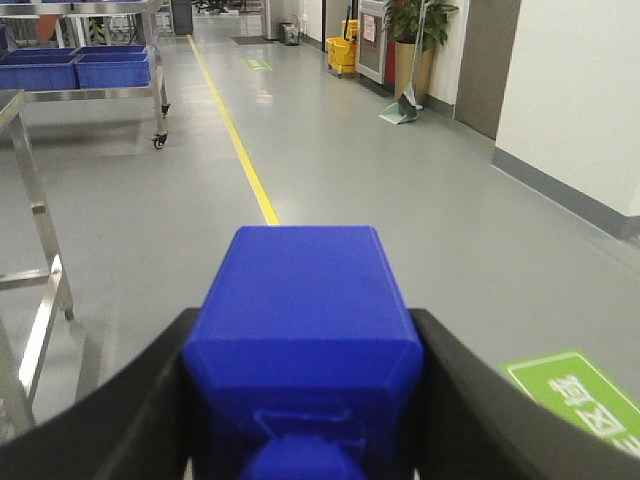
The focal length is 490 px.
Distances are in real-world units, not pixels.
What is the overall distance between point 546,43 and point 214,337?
276.0 cm

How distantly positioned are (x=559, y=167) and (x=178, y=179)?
1972mm

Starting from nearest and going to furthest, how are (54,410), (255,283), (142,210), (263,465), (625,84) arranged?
1. (263,465)
2. (255,283)
3. (54,410)
4. (625,84)
5. (142,210)

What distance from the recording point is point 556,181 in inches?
97.72

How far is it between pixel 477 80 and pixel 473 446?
3.68 metres

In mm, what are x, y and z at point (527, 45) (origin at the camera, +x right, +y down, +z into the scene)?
(1120, -890, 2551)

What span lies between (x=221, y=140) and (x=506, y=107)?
5.805 feet

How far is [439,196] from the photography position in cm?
257.6

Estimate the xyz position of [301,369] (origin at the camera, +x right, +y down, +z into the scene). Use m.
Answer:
(-0.001, 0.027, 0.088)

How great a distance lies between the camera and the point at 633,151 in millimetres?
2068

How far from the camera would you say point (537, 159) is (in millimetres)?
2586

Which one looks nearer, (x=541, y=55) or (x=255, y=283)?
(x=255, y=283)

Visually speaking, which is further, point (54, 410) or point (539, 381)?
point (539, 381)

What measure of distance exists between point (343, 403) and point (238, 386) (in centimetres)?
1.9

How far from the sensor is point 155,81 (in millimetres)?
3050

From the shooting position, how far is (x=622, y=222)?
7.127ft

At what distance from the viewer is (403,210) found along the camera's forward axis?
2.42 m

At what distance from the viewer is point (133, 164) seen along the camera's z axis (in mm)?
2901

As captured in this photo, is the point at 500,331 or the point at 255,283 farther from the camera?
the point at 500,331

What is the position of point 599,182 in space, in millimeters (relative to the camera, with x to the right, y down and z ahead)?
(1313, -165, 2251)

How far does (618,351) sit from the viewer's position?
1.56 m

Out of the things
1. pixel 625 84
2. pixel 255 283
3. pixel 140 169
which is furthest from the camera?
pixel 140 169

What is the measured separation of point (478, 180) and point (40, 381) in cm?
227.8
